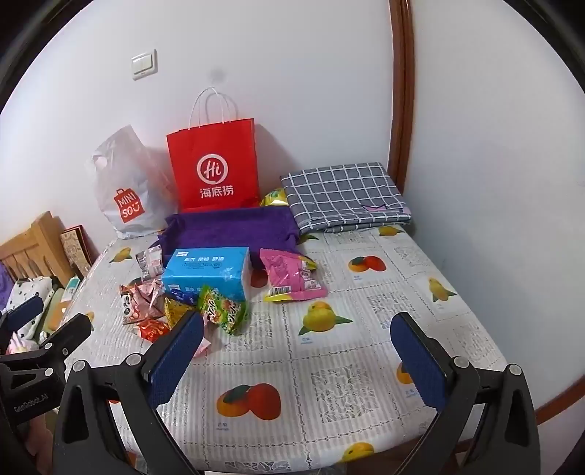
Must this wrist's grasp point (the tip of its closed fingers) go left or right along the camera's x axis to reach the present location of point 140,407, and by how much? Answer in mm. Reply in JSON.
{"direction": "left", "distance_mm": 46}

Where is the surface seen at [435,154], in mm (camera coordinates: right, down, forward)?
(403, -275, 524)

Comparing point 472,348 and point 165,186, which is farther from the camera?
point 165,186

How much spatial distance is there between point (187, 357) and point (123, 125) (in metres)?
0.781

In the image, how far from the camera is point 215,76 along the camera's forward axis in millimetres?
471

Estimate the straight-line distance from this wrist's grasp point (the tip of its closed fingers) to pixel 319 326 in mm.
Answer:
225

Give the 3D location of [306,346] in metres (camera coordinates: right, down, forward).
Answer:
(0.013, 0.141, 0.305)

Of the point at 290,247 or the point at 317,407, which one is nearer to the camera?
the point at 317,407

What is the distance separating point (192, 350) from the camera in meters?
0.090

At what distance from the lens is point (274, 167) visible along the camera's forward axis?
0.674m

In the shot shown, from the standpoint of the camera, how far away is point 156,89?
444mm

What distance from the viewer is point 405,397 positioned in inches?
8.95

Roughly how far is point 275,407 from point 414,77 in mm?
876

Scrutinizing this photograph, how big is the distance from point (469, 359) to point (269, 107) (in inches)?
29.85

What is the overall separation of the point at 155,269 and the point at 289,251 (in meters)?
0.286

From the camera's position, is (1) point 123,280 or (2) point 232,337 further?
(1) point 123,280

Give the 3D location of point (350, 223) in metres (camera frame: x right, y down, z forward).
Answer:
(0.131, -0.064, 0.549)

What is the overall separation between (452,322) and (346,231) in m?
0.339

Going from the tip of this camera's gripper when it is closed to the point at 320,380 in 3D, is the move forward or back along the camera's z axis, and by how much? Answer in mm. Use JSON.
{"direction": "forward", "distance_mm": 133}

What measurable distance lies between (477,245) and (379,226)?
0.276m

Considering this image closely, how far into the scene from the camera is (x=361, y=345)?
0.303 metres

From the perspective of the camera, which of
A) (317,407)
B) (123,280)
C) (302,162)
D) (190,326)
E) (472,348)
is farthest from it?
(302,162)

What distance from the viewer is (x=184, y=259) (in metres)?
0.381

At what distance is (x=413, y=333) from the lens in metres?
0.083

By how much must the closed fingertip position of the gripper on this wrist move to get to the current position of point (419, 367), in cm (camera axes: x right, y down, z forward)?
(4.8, 1.2, -5.7)

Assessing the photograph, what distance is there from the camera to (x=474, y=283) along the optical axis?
1.461 ft

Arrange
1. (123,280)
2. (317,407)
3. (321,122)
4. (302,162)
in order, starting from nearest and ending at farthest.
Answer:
(317,407)
(123,280)
(321,122)
(302,162)
